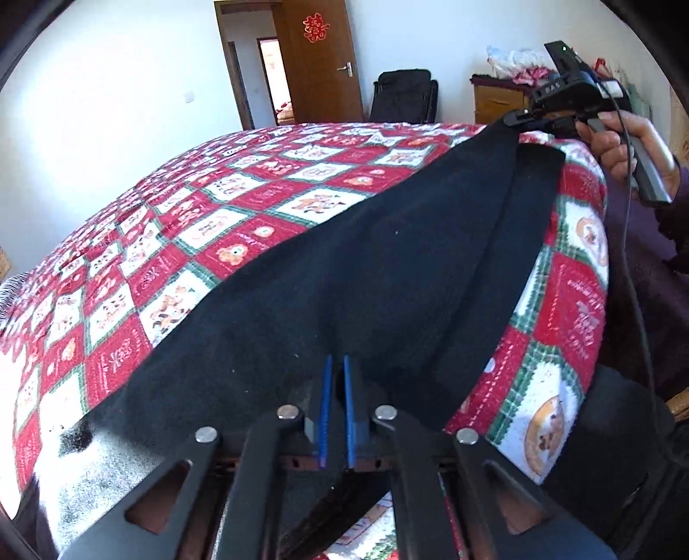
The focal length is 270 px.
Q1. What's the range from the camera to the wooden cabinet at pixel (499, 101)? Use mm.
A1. roughly 818 mm

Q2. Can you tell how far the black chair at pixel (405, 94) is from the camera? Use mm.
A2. roughly 1421 mm

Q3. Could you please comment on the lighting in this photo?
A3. The room is brightly lit, with a strong glare on the left side.

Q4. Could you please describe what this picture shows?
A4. A gripper's view of a bedroom shows dark trousers or similar cloth spread over a bed with a red, white and green patterned cover, while a person's hand holds another gripper device at the right.

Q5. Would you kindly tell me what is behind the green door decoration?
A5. The door decoration is red, not green.

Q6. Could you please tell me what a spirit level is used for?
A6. It is used to check whether a surface is perfectly horizontal or vertical.

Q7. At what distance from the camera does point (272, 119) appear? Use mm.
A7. roughly 2953 mm

